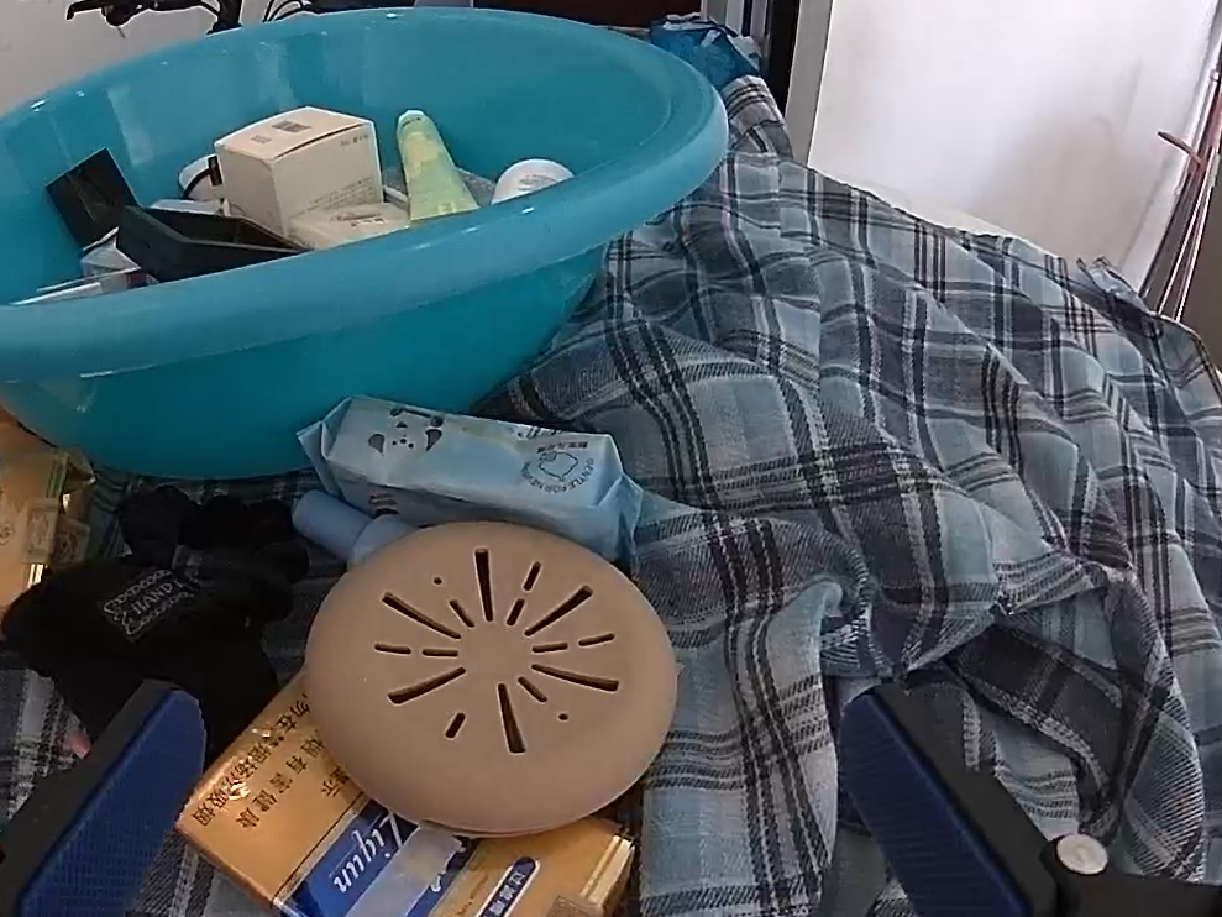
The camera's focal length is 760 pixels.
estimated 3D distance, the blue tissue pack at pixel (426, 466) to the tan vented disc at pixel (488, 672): 5.5 centimetres.
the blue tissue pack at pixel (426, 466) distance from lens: 18.7 centimetres.
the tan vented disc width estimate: 7.9 centimetres.
